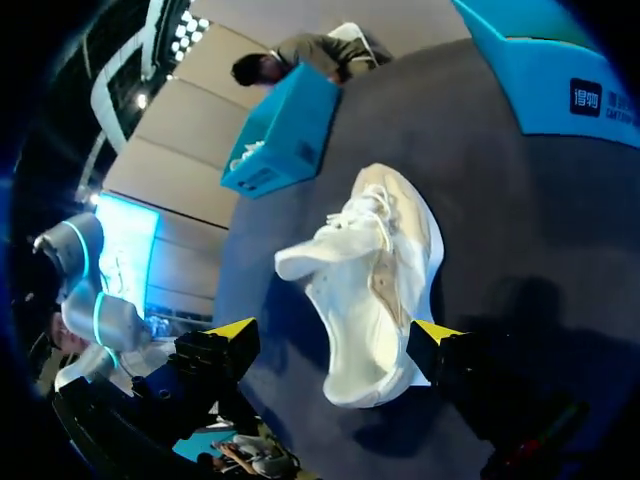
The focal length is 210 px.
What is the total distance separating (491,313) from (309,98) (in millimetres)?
547

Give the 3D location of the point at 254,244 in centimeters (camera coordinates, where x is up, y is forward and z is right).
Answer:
(0.4, 60.4, -24.0)

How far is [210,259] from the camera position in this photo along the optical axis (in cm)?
175.2

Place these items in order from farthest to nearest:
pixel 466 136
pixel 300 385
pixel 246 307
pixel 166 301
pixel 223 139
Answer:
pixel 223 139
pixel 166 301
pixel 246 307
pixel 300 385
pixel 466 136

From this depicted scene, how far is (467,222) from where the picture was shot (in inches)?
8.35

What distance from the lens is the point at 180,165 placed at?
5.010ft

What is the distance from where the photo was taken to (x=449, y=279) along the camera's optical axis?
0.21 m

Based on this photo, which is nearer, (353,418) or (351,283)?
(351,283)

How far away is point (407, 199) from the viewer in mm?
221

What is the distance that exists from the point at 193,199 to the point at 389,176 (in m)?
1.95

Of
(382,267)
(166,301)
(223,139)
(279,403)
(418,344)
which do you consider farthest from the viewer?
(223,139)

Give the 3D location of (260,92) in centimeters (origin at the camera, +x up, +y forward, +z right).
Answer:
(186.1, 194.4, -89.5)

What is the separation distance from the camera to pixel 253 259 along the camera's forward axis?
23.06 inches

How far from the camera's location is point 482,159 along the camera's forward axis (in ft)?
0.67

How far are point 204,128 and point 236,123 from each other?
0.38m

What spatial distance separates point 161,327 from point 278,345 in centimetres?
197.0

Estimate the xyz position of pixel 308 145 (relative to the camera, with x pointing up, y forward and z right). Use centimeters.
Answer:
(22.3, 42.8, -5.7)

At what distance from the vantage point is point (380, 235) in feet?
0.60

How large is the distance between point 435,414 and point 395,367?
12.7 centimetres

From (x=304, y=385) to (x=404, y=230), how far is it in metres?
0.33

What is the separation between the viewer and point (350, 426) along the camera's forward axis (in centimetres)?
24.1

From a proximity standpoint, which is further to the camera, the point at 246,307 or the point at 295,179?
the point at 246,307

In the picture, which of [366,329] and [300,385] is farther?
[300,385]
